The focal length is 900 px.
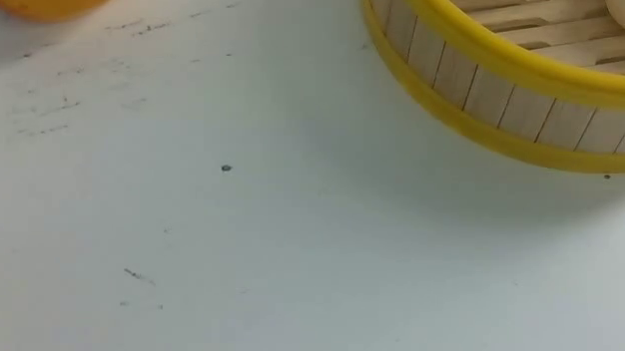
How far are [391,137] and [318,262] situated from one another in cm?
7.4

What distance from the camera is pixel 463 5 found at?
15.93 inches

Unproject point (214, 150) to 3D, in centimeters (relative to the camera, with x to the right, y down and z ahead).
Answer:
(-4.3, -1.1, 40.8)

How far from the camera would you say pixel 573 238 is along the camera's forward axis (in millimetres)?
394

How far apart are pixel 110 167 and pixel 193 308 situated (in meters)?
0.08

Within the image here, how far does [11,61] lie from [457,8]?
20.3cm

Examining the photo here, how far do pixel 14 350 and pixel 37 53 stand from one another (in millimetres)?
143

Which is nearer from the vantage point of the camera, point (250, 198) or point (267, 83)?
point (250, 198)

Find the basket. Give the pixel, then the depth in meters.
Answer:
[584,89], 0.354 meters

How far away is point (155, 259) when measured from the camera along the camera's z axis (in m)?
0.38

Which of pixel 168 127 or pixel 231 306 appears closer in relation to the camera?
pixel 231 306

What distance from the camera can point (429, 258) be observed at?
1.262 ft

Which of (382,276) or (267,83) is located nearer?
(382,276)

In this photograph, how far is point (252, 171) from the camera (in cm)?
40.3

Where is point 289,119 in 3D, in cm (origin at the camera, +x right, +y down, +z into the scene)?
(-1.1, -2.6, 41.9)

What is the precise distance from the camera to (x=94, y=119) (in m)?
0.41

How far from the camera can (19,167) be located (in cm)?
39.7

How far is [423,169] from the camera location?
0.41 metres
